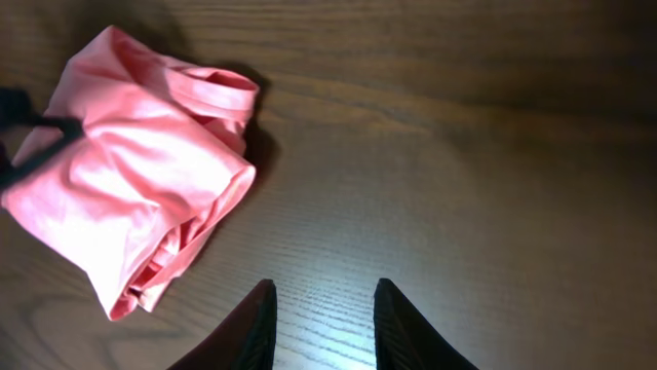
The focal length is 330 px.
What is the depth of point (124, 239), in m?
0.241
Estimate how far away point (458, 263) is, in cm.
20.9
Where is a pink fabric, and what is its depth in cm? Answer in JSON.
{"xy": [124, 204], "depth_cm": 24.7}
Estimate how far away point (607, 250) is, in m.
0.184
